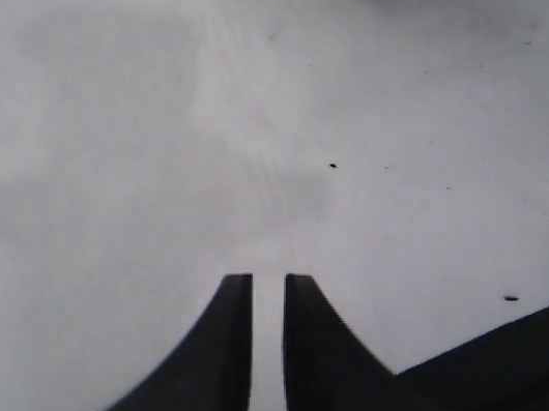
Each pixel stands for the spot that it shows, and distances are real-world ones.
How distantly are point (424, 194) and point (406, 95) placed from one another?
0.200ft

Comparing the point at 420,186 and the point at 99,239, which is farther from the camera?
the point at 420,186

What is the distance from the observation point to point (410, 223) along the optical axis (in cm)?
29.5

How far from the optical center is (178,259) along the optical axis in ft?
0.847

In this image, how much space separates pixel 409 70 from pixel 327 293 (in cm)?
14.6

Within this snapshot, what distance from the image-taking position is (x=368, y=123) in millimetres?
299

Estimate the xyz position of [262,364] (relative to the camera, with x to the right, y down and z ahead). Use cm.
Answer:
(-0.6, 7.9, 26.0)

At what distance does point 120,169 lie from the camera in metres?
0.259

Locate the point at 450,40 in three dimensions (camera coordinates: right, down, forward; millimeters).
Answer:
(112, -105, 325)

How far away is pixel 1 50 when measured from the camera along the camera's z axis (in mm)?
254

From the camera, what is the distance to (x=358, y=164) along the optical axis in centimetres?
29.3

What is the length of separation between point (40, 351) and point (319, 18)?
0.764ft

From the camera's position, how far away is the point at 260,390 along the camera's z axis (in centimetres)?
25.8

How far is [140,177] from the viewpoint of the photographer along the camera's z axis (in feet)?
0.854

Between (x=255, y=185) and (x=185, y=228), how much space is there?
4.4cm

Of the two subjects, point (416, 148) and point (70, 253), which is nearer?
point (70, 253)
